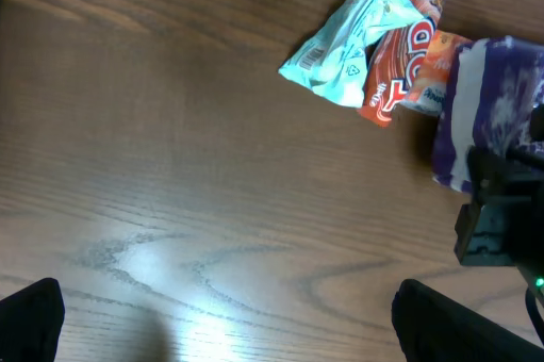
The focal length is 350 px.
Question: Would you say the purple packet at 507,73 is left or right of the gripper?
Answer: right

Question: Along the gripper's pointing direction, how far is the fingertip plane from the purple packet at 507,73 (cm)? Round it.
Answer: approximately 22cm

